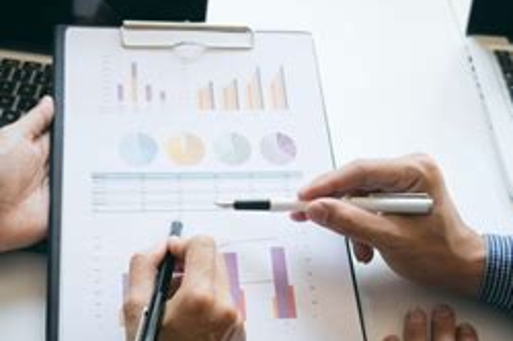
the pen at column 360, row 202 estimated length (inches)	5.9
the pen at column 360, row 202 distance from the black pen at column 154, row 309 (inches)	6.6
